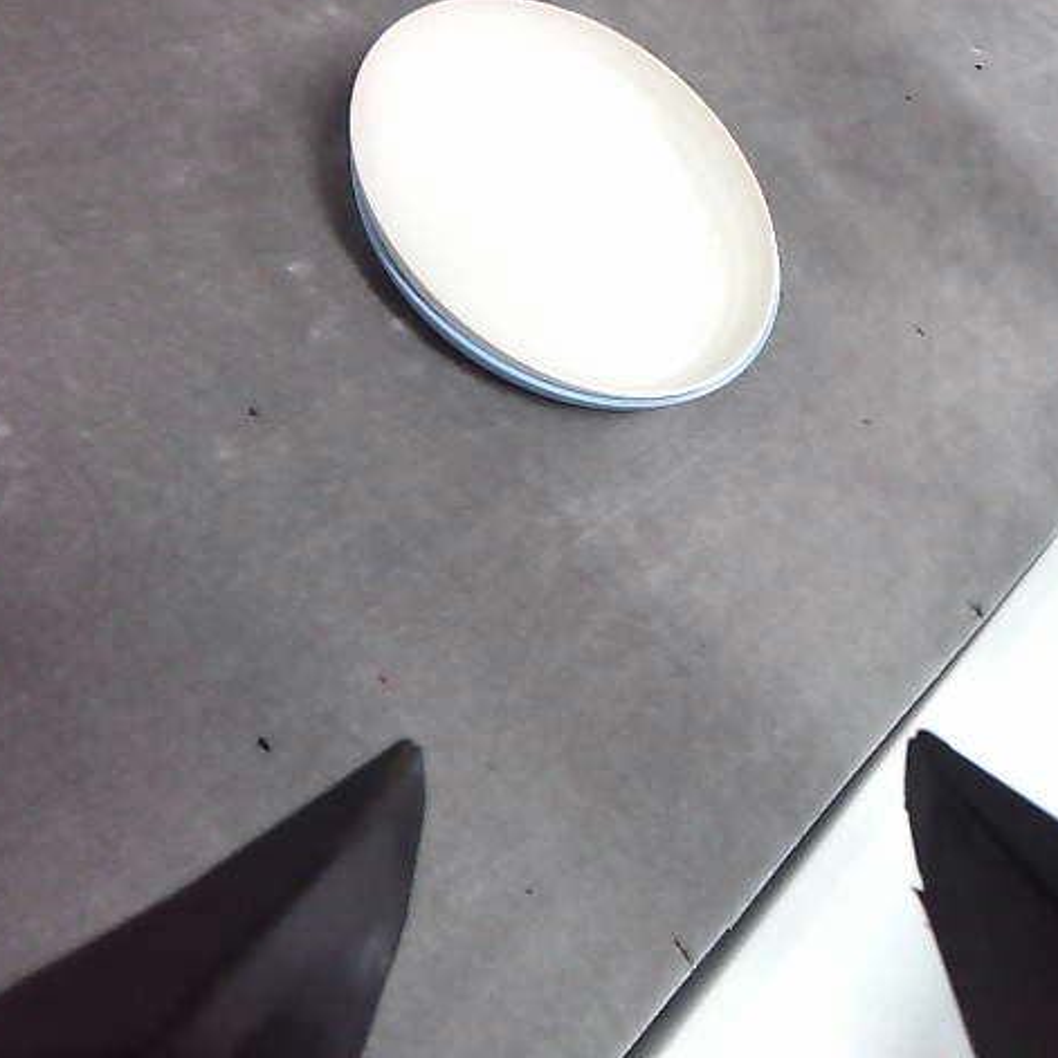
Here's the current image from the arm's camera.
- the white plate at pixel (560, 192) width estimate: 0.213 m
